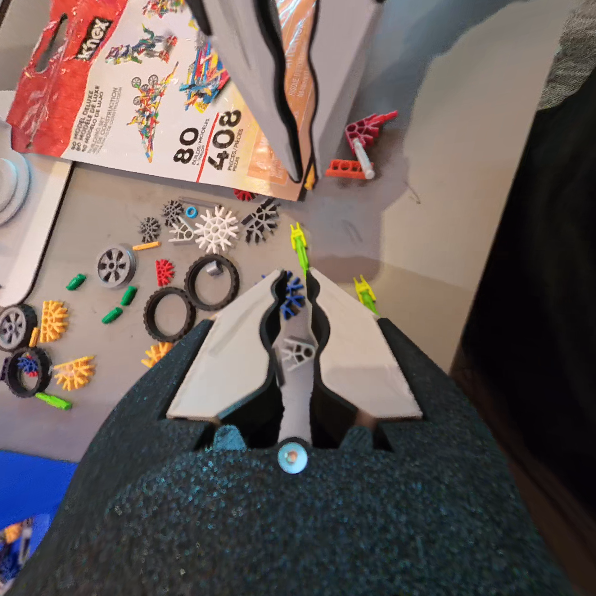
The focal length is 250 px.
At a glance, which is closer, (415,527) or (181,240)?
(415,527)

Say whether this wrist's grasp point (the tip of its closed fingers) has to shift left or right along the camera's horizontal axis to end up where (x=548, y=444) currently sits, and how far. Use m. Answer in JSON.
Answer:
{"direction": "right", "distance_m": 0.168}

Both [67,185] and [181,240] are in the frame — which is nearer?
[181,240]

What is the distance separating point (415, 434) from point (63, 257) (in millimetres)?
317

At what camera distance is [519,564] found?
39mm

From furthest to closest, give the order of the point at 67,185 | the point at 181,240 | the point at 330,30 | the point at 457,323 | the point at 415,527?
the point at 67,185
the point at 181,240
the point at 457,323
the point at 330,30
the point at 415,527

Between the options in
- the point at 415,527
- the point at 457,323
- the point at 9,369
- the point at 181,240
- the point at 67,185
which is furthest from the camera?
the point at 67,185

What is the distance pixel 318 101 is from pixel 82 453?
0.982ft

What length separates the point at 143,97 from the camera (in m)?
0.230

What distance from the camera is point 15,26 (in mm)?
302

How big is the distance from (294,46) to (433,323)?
0.720ft

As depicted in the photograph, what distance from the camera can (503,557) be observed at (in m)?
0.039

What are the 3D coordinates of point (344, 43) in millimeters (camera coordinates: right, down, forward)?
(17, -92, 90)

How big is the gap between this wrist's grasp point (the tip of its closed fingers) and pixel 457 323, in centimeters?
10.3

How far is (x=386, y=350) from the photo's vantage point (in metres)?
0.082

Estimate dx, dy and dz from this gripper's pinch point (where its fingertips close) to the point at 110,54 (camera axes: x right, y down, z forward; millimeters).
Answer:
(-183, -222, 92)

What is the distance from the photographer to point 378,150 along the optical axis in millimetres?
179

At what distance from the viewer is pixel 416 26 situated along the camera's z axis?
7.18 inches

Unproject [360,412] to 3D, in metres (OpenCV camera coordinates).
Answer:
(0.016, 0.029, 0.064)

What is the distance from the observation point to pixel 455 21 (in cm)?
17.6

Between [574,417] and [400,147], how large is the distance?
0.644 ft

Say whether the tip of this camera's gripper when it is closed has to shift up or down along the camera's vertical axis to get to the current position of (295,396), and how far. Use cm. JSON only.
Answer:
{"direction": "down", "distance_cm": 8.3}

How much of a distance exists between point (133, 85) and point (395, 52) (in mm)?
231

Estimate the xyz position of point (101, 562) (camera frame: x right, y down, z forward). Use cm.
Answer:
(-3.1, 4.1, 3.9)

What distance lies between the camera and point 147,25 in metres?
0.241

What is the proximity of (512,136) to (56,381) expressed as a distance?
397 millimetres

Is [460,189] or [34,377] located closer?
[460,189]
